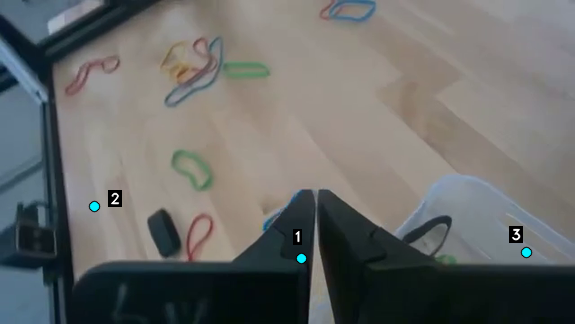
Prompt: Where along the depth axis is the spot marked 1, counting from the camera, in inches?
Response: Close to 2.4 inches.

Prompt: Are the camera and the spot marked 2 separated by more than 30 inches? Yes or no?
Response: No

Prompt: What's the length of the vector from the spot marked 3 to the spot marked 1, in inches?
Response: About 10.8 inches.

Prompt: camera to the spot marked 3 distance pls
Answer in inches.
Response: It's about 9.5 inches away.

